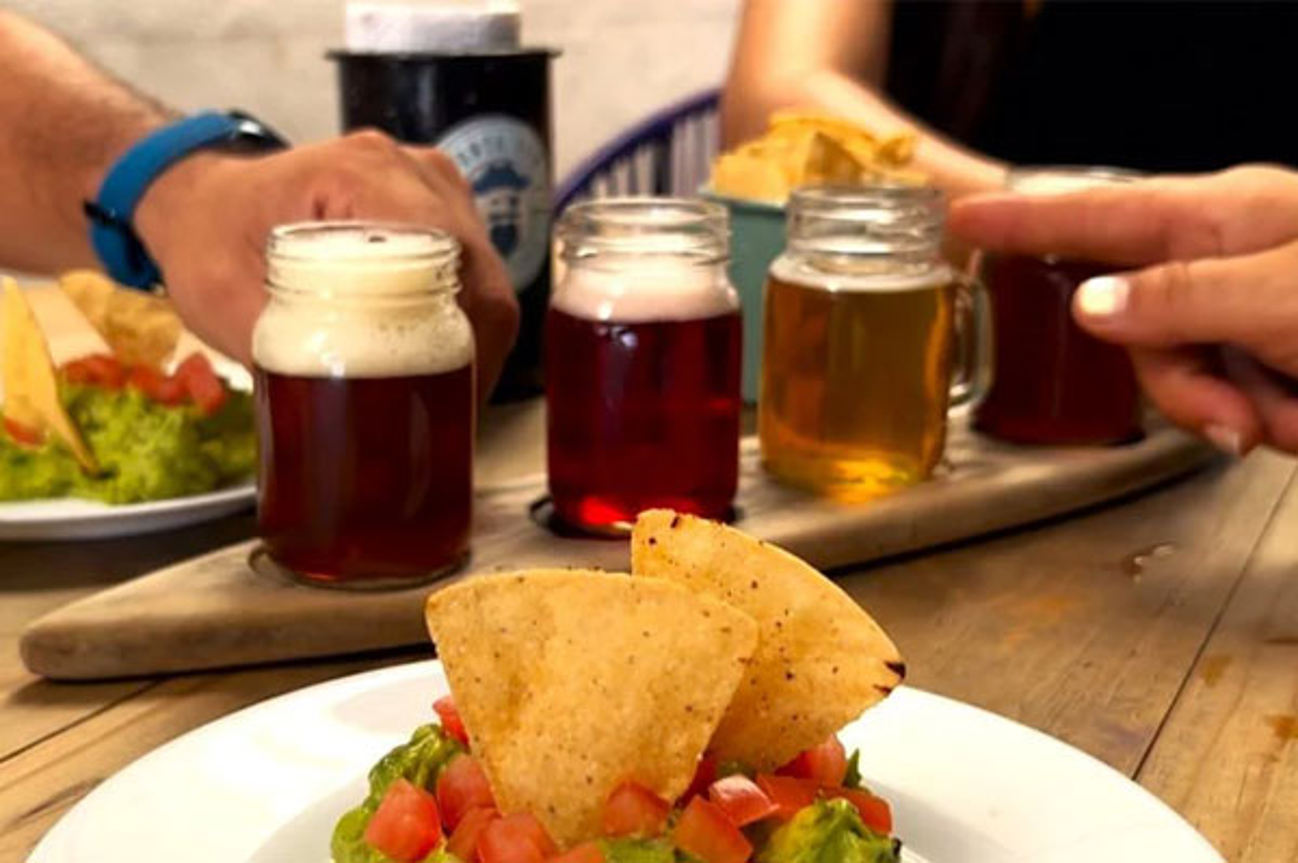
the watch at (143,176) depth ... 87.2 cm.
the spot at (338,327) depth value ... 71.3 cm.
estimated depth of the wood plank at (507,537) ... 77.2 cm.
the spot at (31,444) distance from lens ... 80.6 cm.
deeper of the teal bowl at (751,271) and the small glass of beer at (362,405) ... The teal bowl.
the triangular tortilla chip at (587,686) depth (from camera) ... 57.5 cm.
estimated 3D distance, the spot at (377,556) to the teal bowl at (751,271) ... 24.0 cm.
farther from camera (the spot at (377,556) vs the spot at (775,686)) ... The spot at (377,556).
